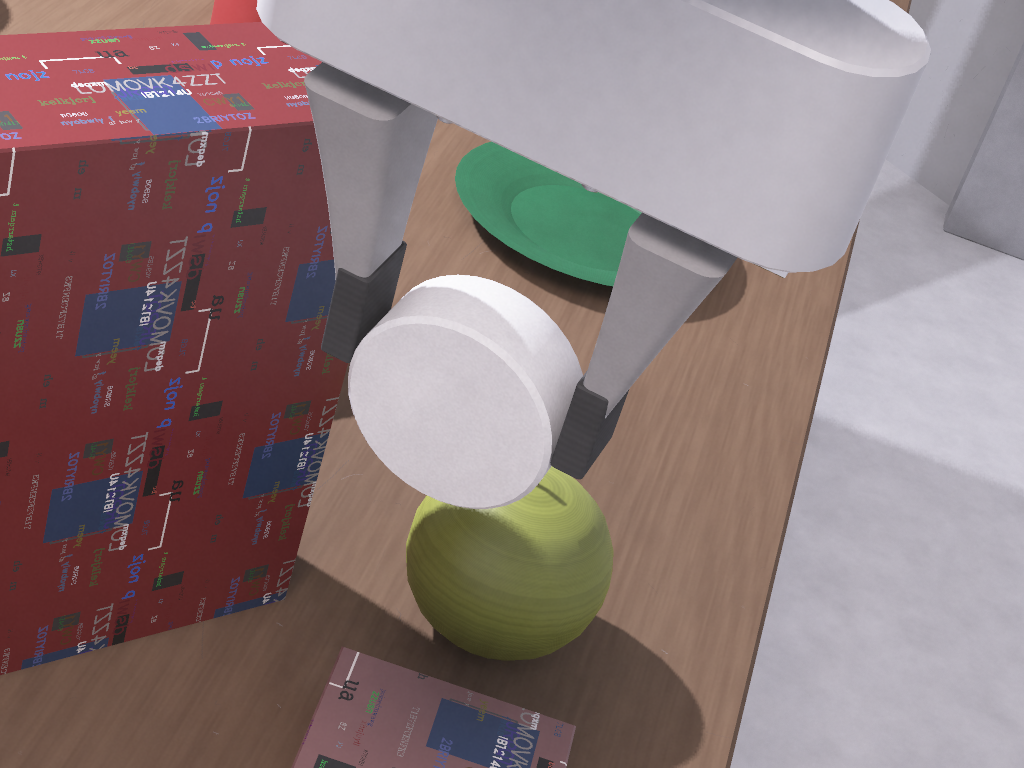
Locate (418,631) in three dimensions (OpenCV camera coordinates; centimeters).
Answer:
(-3.5, 9.3, 72.4)

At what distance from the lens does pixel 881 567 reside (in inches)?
92.52

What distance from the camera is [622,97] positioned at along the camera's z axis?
37.6 centimetres

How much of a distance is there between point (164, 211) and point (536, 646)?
0.223 metres

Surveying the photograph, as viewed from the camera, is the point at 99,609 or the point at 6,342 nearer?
the point at 6,342

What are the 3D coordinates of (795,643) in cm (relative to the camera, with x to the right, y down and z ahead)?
(32.1, 29.3, 218.4)

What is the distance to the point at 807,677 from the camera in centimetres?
214.0

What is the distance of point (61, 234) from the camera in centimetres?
55.1

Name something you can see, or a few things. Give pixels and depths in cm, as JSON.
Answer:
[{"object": "cylinder", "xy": [464, 391], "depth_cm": 44.1}]

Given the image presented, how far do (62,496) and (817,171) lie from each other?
0.328 metres

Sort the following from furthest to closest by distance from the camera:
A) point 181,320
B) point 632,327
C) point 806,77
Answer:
point 181,320
point 632,327
point 806,77

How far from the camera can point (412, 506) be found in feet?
2.574

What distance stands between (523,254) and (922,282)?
7.072 feet

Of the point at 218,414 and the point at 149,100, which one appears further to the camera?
the point at 218,414

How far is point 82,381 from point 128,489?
0.054 meters

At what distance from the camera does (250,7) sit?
1.060 metres

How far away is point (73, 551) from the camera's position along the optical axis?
633 mm

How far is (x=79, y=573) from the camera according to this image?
64.1 centimetres
